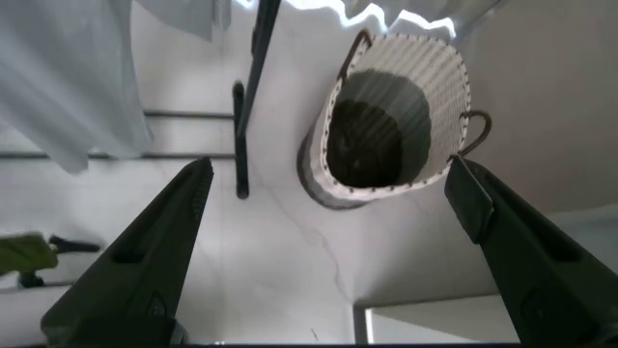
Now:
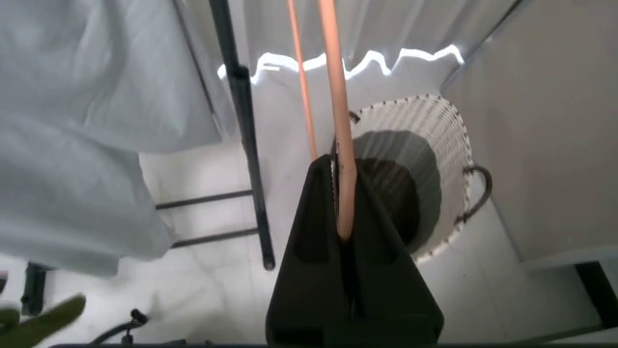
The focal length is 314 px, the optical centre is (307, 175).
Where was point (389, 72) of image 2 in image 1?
[387, 29]
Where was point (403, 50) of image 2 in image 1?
[403, 12]
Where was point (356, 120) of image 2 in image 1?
[368, 46]
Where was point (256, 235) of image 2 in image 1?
[232, 161]
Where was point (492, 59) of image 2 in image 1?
[488, 33]
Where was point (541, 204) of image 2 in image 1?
[505, 174]
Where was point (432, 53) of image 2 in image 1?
[429, 21]
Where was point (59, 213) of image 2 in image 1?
[40, 41]
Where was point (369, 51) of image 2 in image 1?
[371, 4]
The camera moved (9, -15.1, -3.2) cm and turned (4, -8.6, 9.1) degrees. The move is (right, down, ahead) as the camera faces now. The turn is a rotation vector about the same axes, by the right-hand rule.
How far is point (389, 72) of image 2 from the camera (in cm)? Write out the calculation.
Same point in image 1: (387, 29)
Lens distortion: small
With the camera's turn undone = (387, 29) rotated by (-4, 8.6, -9.1) degrees = (413, 34)
Parallax in y = 34 - 72 = -38 px
Pixels from centre = 34 - 175 = -141 px
Depth = (focal length * move down - pixels from centre * move ahead) / parallax = (314 * (-15.1) - (-141) * (-3.2)) / (-38) = (-4741.4 - 451.2) / (-38) = -5192.6 / (-38) = 136.6 cm
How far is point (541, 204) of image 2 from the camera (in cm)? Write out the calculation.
Same point in image 1: (505, 174)
Lens distortion: small
With the camera's turn undone = (505, 174) rotated by (-4, 8.6, -9.1) degrees = (577, 158)
Parallax in y = 158 - 204 = -46 px
Pixels from centre = 158 - 175 = -17 px
Depth = (focal length * move down - pixels from centre * move ahead) / parallax = (314 * (-15.1) - (-17) * (-3.2)) / (-46) = (-4741.4 - 54.4) / (-46) = -4795.8 / (-46) = 104.3 cm
